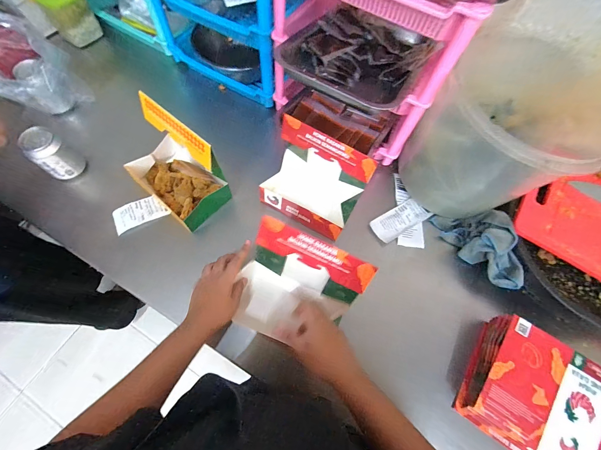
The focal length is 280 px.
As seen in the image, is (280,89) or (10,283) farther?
(10,283)

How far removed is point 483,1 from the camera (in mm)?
315

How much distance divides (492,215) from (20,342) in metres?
1.67

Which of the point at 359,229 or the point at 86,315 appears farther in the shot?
the point at 86,315

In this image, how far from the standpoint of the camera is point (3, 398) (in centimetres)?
107.2

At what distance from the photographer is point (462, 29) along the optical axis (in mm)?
338

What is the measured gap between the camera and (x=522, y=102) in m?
0.51

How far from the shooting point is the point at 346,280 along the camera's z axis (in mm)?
393

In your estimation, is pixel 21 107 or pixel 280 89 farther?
pixel 21 107

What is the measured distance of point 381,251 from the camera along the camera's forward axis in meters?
0.55

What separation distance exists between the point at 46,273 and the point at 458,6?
61.21 inches

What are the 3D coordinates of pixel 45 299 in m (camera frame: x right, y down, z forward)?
(-1.043, 0.306, 1.128)

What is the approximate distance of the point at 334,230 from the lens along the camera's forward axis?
511 mm

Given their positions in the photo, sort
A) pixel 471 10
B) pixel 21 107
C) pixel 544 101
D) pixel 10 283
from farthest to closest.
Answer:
pixel 10 283, pixel 21 107, pixel 544 101, pixel 471 10

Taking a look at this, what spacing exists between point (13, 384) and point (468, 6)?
1.77 meters

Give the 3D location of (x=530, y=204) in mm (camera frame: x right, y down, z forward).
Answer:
(419, -38, 504)

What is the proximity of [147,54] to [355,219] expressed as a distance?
27.77 inches

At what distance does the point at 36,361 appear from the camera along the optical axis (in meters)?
1.12

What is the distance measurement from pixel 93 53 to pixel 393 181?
853mm

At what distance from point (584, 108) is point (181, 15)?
0.81 metres

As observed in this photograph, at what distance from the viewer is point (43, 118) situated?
70.5 cm

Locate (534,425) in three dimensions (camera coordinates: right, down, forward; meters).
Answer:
(0.335, 0.287, 0.395)

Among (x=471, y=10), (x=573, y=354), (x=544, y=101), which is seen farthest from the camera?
(x=544, y=101)
